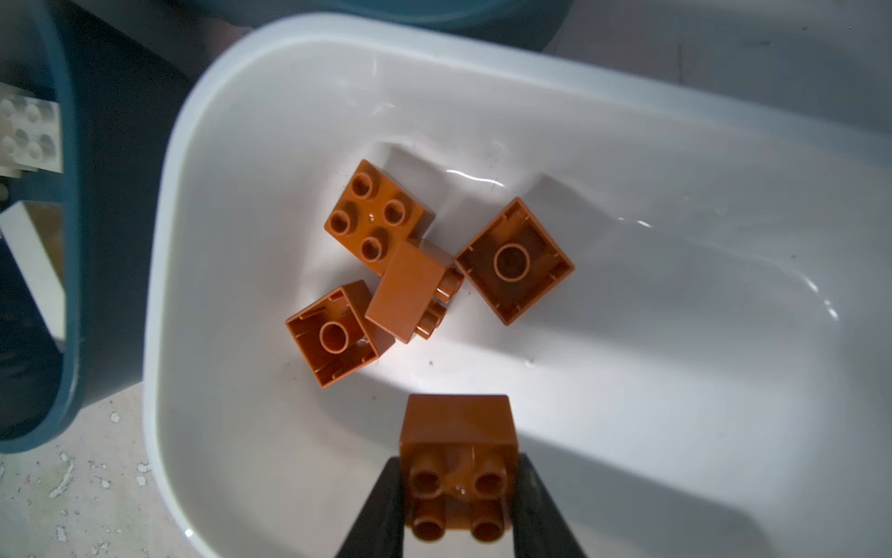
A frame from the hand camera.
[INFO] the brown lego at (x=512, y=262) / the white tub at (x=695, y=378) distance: 9.1 centimetres.
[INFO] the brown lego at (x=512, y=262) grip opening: 3.2 centimetres.
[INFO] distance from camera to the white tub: 13.2 centimetres.
